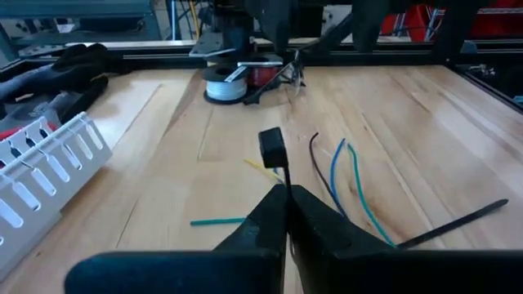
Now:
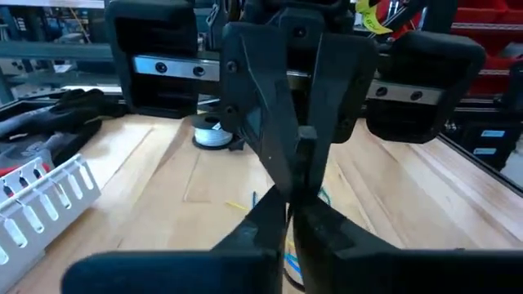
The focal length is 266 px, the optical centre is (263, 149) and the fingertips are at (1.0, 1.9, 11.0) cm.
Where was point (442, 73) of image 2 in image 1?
out of view
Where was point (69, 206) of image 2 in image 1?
[79, 167]
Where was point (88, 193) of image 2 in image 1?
[98, 153]
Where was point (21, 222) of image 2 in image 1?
[31, 185]
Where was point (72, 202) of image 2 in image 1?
[82, 162]
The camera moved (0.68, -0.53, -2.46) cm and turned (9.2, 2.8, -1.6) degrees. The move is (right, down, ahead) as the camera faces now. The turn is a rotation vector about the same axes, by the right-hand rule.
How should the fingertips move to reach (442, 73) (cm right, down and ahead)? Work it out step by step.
In image 1: out of view, so can't triangulate
Depth by eye ≈ 14.1 cm
Right of the camera = (x − centre x) × depth / focal length = (442 − 263) × 14.1 / 266 = 9.5 cm
Down from the camera = (y − centre y) × depth / focal length = (73 − 149) × 14.1 / 266 = -4.0 cm
From the fingertips = (right, down, depth) − fingertips = (9.5, -4.0, 14.1) − (1.0, 1.9, 11.0) = (8.5, -5.9, 3.1) cm
Is that point where the fingertips would close? no
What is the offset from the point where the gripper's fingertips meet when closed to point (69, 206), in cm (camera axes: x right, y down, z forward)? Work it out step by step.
In image 1: (79, 167)
Lens distortion: small, but the parallax is too slight for a reliable depth
Depth by eye ≈ 23.2 cm
Right of the camera ≈ -17.3 cm
Down from the camera ≈ 5.0 cm
From the fingertips = (right, down, depth) − fingertips = (-17.3, 5.0, 23.2) − (1.0, 1.9, 11.0) = (-18.3, 3.1, 12.2) cm
Is that point where the fingertips would close? no
